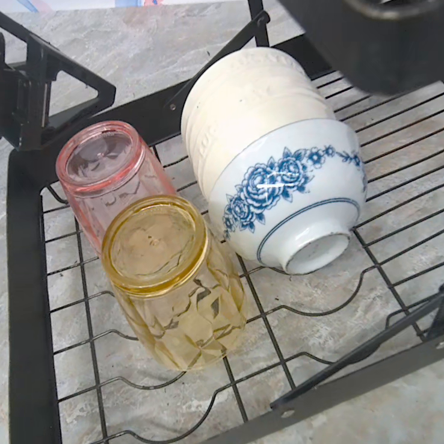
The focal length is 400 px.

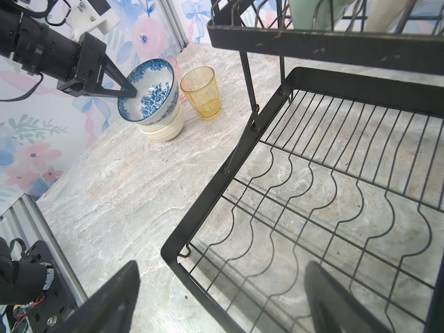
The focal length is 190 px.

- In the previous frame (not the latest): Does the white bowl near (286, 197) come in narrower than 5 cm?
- no
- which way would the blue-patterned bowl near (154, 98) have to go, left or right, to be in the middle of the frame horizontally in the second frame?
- right
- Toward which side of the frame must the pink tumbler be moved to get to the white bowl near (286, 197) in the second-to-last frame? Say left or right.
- right
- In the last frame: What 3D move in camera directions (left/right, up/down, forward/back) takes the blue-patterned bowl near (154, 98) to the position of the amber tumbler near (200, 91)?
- right: 8.5 cm, up: 2.7 cm and forward: 4.3 cm
